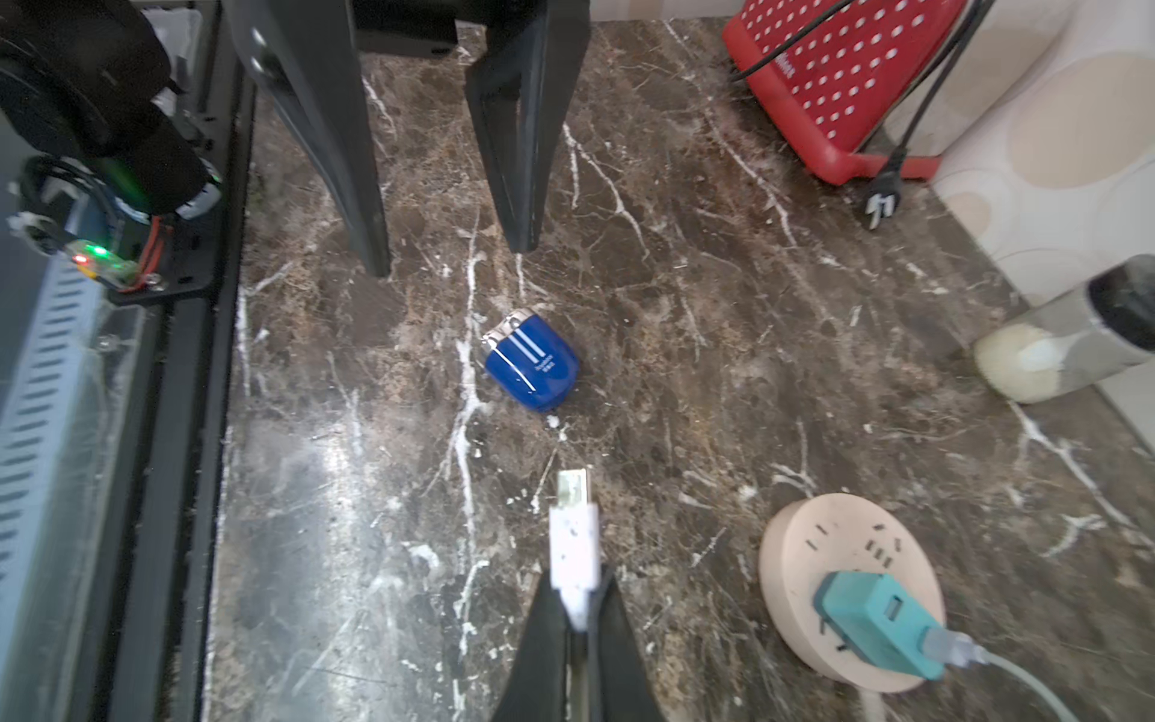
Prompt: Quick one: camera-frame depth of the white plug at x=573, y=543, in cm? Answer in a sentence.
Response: The white plug at x=573, y=543 has a depth from the camera of 8.1 centimetres.

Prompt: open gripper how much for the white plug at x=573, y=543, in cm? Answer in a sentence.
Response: The white plug at x=573, y=543 measures 1.0 centimetres across.

